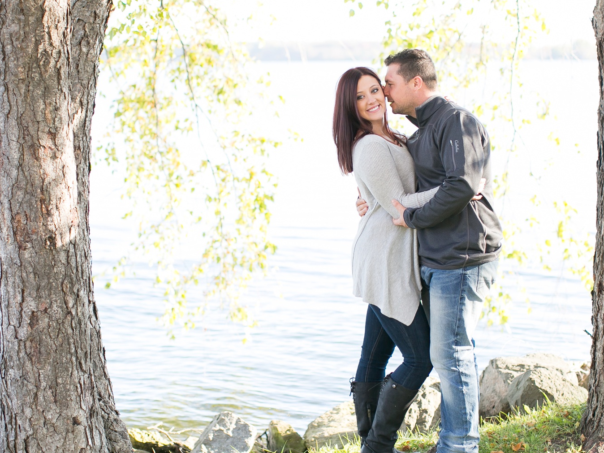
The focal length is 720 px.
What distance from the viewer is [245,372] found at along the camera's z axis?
30.9 feet

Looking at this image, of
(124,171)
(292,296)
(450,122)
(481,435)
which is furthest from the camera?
(292,296)

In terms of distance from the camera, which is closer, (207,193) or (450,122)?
(450,122)

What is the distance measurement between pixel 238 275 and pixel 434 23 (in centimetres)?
306

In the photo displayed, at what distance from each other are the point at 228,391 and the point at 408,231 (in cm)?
555

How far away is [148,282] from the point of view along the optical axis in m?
13.1

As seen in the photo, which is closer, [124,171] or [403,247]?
[403,247]

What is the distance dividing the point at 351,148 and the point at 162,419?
17.3 feet

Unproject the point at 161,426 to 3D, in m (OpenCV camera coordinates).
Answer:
(-1.53, 2.18, 7.90)

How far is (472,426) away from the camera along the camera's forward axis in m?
3.89

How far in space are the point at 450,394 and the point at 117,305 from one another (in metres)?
8.86

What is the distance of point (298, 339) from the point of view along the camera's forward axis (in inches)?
406

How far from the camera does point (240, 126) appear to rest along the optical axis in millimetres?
7047

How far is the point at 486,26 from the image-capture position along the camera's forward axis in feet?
21.9

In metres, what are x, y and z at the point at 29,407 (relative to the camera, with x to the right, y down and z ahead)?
(-1.41, 0.94, 3.78)

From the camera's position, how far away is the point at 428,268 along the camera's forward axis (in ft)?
12.5

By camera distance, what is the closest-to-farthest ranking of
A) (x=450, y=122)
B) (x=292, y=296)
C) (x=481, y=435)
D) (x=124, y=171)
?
(x=450, y=122), (x=481, y=435), (x=124, y=171), (x=292, y=296)

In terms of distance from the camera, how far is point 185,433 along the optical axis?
25.8ft

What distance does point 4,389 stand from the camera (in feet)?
12.6

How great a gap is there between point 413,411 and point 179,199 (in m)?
3.08

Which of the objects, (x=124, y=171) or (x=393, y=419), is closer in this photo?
(x=393, y=419)

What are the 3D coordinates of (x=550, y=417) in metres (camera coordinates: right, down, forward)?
(1.59, 1.22, 4.58)

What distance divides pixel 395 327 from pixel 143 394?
5.63 m
